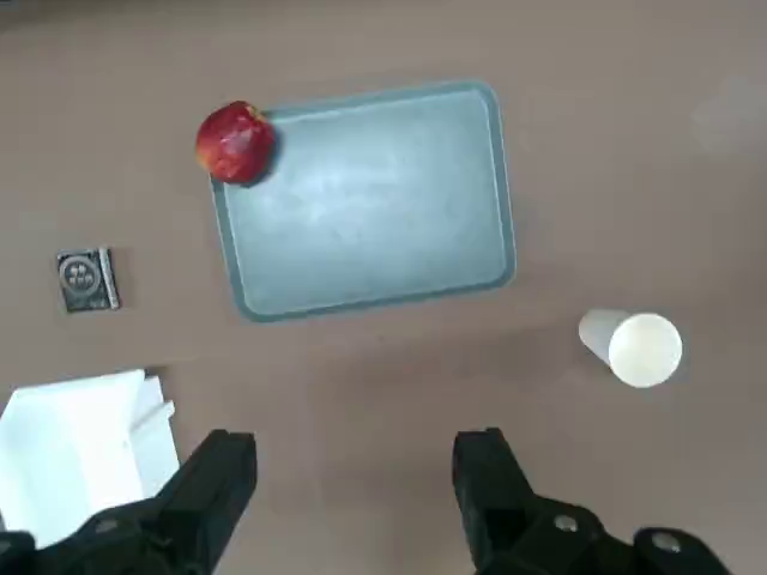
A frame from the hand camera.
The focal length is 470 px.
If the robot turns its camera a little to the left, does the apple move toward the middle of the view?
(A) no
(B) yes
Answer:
(B) yes
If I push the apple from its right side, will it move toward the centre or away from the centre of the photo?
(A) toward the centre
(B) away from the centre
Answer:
(B) away from the centre
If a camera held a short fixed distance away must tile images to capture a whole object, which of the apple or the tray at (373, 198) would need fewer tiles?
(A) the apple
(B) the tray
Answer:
(A) the apple
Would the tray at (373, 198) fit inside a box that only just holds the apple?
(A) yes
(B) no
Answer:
(B) no
